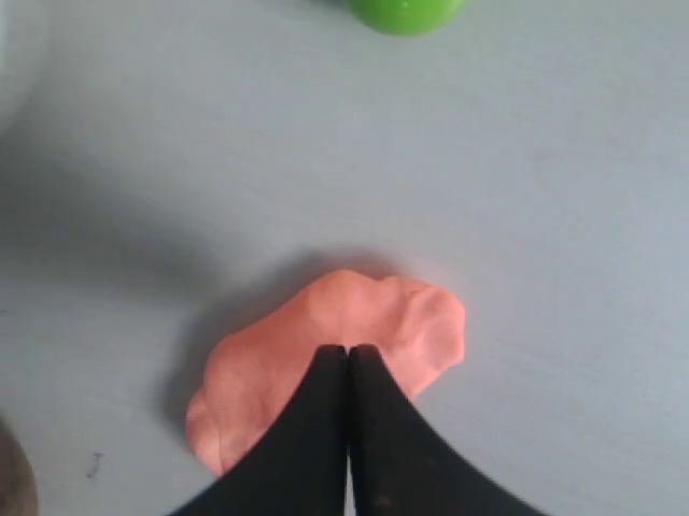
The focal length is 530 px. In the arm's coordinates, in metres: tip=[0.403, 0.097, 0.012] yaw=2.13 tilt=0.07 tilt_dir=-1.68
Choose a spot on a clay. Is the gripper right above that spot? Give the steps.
Clay: pixel (410, 317)
Going straight down, the gripper lands at: (352, 341)
Offset right in the image ≈ 0.015 m
Offset up in the image ≈ 0.007 m
Image right, in the arm's axes = (cos(yaw), sin(yaw)) = (cos(2.13), sin(2.13)) = (-0.531, 0.848)
Image up, in the arm's axes = (-sin(yaw), cos(yaw)) = (-0.848, -0.531)
Move = offset right × image right + offset up × image up = 0.015 × (-0.531, 0.848) + 0.007 × (-0.848, -0.531) = (-0.014, 0.009) m
Goal = tip + move = (0.403, 0.097) + (-0.014, 0.009) = (0.389, 0.106) m
Length of the move = √((-0.014)² + 0.009²) = 0.017 m
Lined up (within 0.02 m)? 0.017 < 0.02, so yes
